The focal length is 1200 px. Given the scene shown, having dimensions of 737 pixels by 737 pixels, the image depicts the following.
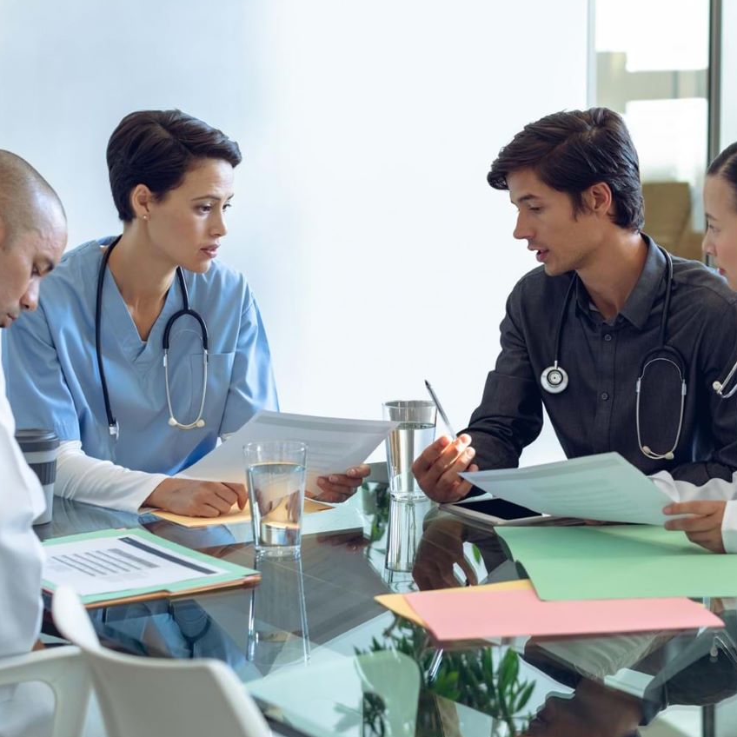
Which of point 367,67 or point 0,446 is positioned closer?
point 0,446

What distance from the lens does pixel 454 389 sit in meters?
3.78

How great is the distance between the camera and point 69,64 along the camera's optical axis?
2949 millimetres

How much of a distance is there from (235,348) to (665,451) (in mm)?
845

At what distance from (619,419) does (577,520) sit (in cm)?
51

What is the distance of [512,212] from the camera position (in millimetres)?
3793

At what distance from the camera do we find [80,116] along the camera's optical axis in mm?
2972

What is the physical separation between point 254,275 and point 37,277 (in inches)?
70.5

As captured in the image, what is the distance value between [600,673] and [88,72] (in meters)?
2.31

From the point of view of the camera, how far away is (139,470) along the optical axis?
2.09 metres

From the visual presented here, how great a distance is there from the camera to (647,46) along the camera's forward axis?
13.4ft

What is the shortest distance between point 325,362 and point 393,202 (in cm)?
52

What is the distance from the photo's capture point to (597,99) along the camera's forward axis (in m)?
4.04

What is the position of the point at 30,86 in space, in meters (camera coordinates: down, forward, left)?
(-0.68, 2.90, 0.82)

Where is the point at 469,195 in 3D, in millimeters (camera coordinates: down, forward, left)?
(-535, 3707, -314)

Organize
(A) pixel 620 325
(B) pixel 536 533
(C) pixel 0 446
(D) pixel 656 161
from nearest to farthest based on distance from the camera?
(C) pixel 0 446, (B) pixel 536 533, (A) pixel 620 325, (D) pixel 656 161

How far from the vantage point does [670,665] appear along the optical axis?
45.0 inches

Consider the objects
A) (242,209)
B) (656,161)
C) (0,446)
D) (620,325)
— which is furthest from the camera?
(656,161)

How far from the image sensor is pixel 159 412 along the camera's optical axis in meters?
2.28

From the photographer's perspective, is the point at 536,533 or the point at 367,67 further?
the point at 367,67

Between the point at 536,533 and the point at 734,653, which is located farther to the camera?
the point at 536,533

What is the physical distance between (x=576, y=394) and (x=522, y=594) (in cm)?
93

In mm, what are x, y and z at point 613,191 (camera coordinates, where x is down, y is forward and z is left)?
(-324, 2194, -449)
